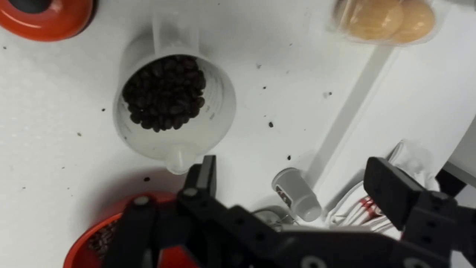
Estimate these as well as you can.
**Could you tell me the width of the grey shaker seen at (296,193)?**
3.9 cm

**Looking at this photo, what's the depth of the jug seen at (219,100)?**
21.3 cm

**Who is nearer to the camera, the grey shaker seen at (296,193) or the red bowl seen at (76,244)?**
the red bowl

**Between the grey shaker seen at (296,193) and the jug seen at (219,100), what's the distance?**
20.4 cm

